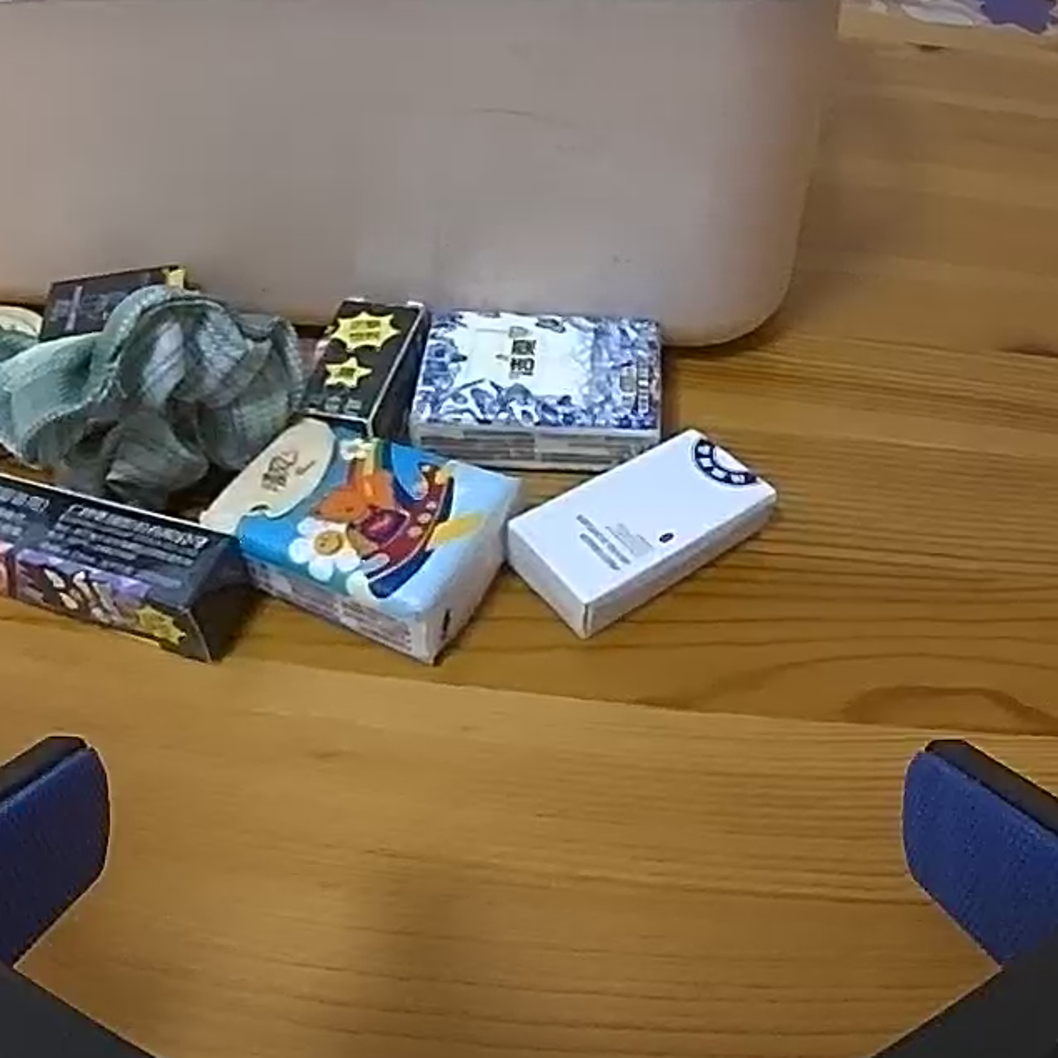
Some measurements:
Which is shorter in length in real life, the beige plastic bin near [324, 57] or the blue-white patterned box near [509, 387]?
A. the blue-white patterned box
B. the beige plastic bin
A
Which horizontal direction in the frame leads the beige plastic bin near [324, 57] to the blue-white patterned box near [509, 387]?
A. left
B. right
B
left or right: which way does the beige plastic bin near [324, 57] go to reach the white box near [657, 515]?
A. right
B. left
A
Should the blue-white patterned box near [509, 387] go down or up in the frame in order to reach the beige plastic bin near [324, 57]?
A. down
B. up
B
The white box near [657, 515] doesn't move. Which direction in the frame, up or down, does the beige plastic bin near [324, 57] have to travel to reach it?
A. up
B. down
B
